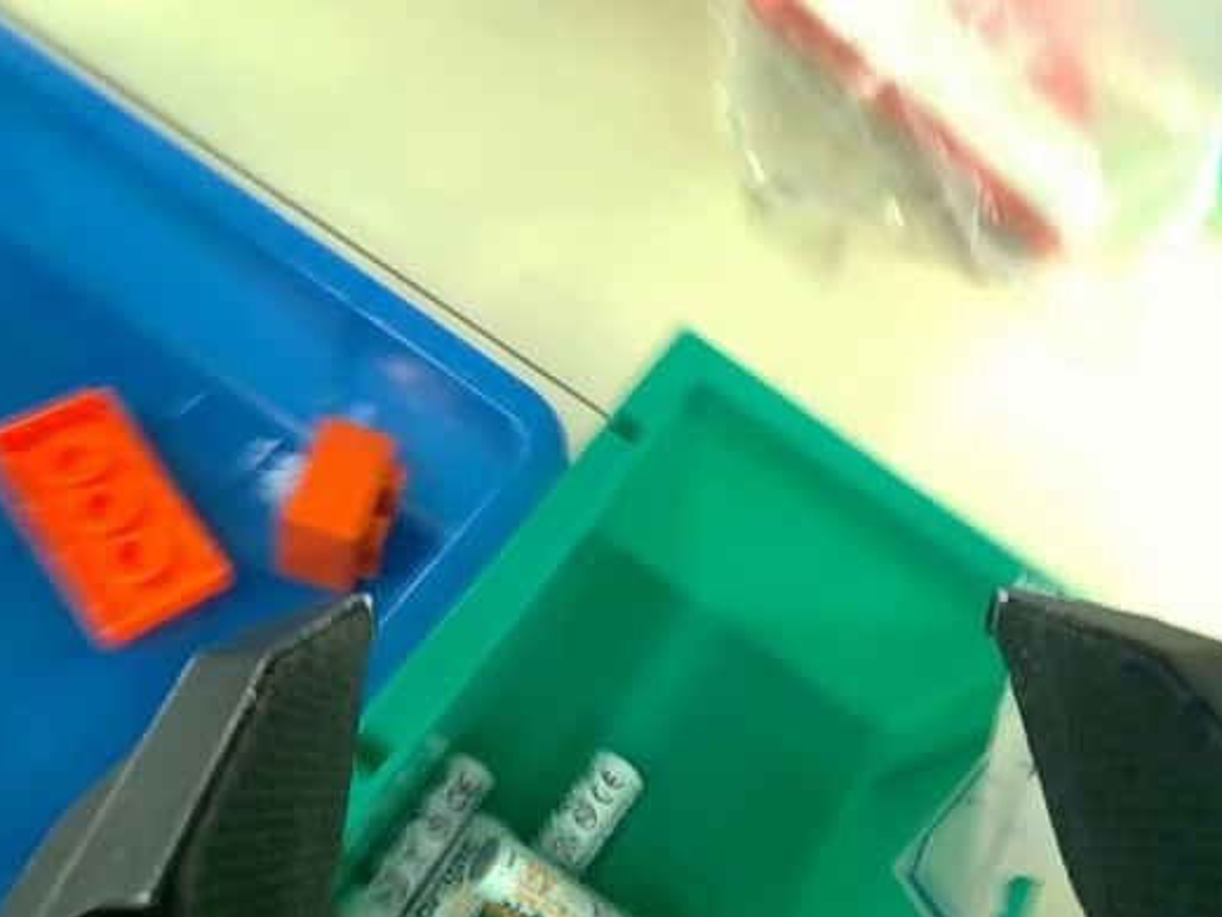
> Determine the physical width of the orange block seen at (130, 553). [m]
0.035 m.
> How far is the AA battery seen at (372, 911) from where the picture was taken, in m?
0.209 m.
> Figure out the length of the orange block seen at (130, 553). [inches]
2.5 in.
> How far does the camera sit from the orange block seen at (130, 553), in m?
0.224 m.
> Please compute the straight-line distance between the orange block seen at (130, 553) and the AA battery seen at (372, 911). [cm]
10.3 cm.
